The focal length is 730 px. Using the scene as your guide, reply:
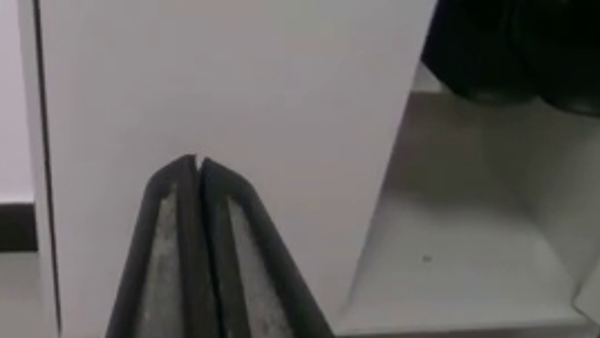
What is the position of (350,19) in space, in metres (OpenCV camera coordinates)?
(0.026, -0.088, 0.452)

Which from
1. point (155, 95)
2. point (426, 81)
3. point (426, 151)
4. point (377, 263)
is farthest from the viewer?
point (426, 151)

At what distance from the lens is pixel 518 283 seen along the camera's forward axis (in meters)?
0.730

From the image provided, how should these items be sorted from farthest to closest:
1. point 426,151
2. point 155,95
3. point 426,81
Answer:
point 426,151 → point 426,81 → point 155,95

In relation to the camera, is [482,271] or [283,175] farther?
[482,271]

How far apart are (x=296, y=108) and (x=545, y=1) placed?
0.276 metres

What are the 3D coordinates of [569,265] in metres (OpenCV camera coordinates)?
(0.244, 0.091, 0.747)

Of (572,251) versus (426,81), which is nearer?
(426,81)

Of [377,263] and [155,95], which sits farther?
[377,263]

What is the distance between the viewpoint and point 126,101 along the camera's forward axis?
1.440 ft

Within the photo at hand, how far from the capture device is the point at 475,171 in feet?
2.776

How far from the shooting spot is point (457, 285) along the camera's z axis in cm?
71.3

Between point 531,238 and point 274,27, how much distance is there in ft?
1.449

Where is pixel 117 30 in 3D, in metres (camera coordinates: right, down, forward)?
(-0.104, -0.079, 0.409)

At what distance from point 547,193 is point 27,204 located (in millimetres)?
533

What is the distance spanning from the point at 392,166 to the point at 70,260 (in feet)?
1.374

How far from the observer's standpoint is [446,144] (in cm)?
86.5

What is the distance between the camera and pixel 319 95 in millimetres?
479

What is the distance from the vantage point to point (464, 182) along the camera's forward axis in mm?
828

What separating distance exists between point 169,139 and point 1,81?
31.8 centimetres

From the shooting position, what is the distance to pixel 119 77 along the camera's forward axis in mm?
427

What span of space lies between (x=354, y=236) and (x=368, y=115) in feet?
0.347

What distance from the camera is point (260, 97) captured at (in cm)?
46.7
